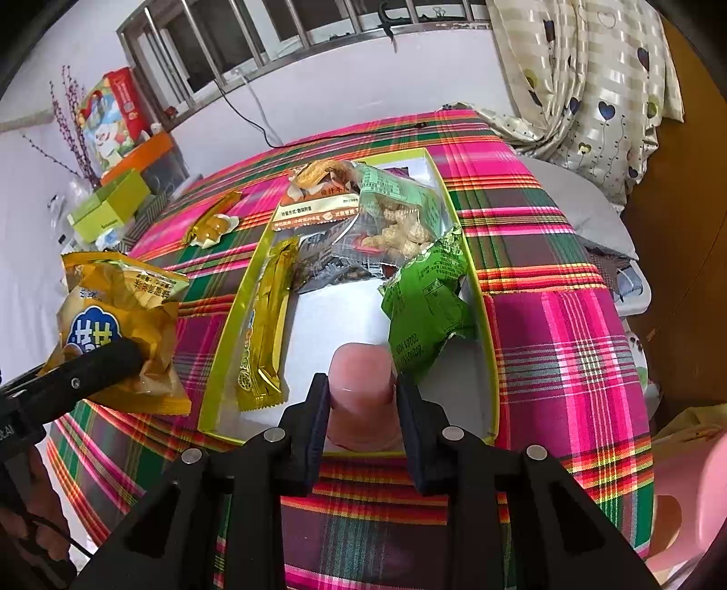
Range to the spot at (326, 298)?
about 20.0 centimetres
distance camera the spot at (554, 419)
about 11.1 centimetres
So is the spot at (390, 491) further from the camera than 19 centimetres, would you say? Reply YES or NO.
NO
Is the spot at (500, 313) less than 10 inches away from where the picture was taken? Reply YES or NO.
YES
